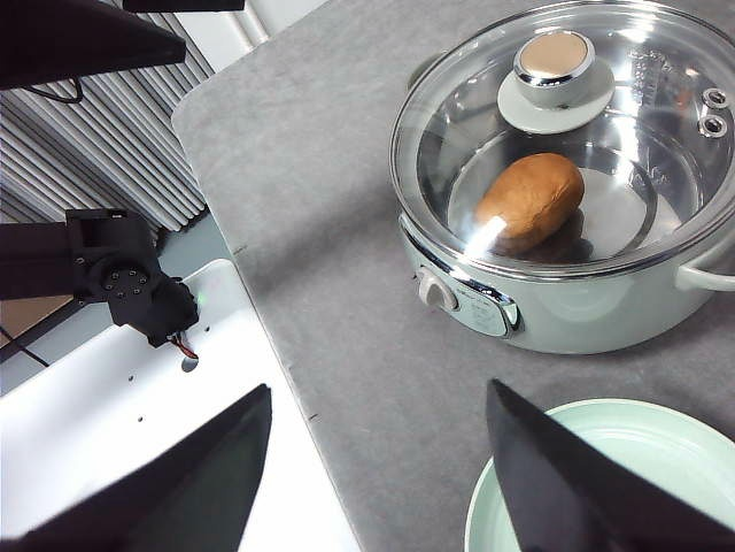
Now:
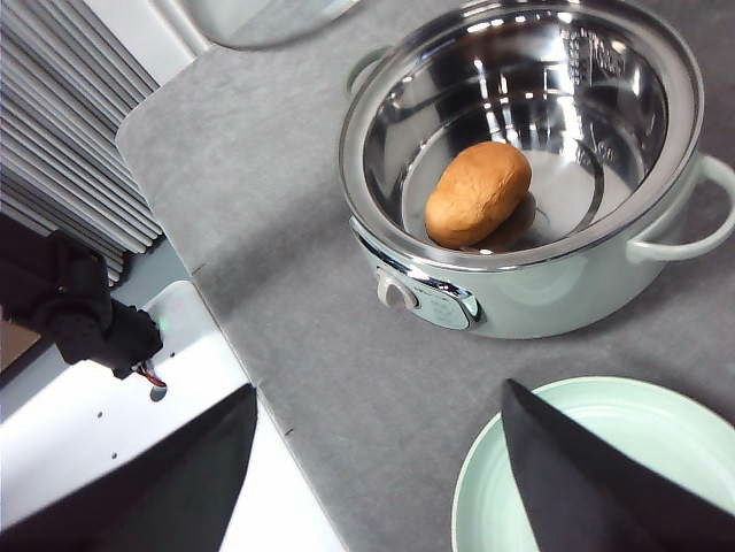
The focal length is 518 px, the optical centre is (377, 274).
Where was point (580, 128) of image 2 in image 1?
[637, 150]
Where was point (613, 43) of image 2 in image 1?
[687, 69]
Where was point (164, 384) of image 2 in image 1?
[196, 356]
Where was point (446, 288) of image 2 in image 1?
[489, 292]
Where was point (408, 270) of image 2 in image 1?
[451, 271]
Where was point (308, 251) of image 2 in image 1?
[348, 244]
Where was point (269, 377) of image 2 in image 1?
[298, 362]
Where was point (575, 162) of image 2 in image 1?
[628, 185]
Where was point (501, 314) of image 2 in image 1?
[538, 326]
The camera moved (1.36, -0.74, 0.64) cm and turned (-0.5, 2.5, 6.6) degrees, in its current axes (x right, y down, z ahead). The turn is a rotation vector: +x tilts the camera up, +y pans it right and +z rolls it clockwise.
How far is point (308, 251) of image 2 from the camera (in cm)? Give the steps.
In image 1: (348, 244)
Lens distortion: small
Without the rotation = (348, 244) rotated by (0.5, -2.5, -6.6) degrees = (322, 244)
Parallax in x = 322 - 308 = 14 px
Pixels from centre = 322 - 377 = -55 px
Depth = (focal length * move right - pixels from centre * move ahead) / parallax = (518 * 1.36 - (-55) * 0.64) / 14 = (704.48 - (-35.2)) / 14 = 739.68 / 14 = 52.8 cm
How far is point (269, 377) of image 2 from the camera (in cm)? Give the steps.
In image 1: (298, 362)
Lens distortion: small
Without the rotation = (298, 362) rotated by (0.5, -2.5, -6.6) degrees = (285, 368)
Parallax in x = 285 - 269 = 16 px
Pixels from centre = 285 - 377 = -92 px
Depth = (focal length * move right - pixels from centre * move ahead) / parallax = (518 * 1.36 - (-92) * 0.64) / 16 = (704.48 - (-58.88)) / 16 = 763.36 / 16 = 47.7 cm
